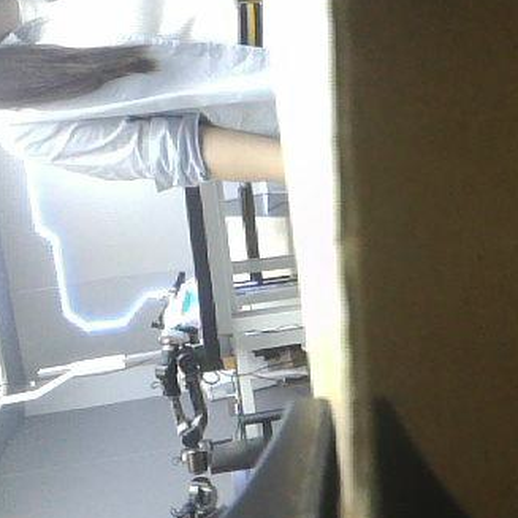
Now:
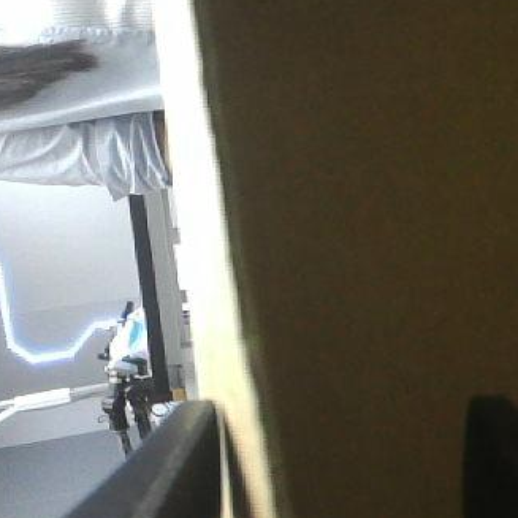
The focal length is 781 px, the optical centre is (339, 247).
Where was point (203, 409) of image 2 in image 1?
moved
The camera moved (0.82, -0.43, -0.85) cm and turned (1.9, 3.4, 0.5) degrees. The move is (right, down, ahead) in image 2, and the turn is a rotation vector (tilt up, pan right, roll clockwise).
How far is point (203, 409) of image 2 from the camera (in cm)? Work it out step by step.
In image 1: it moved, so can't triangulate
Depth ≈ 11.1 cm
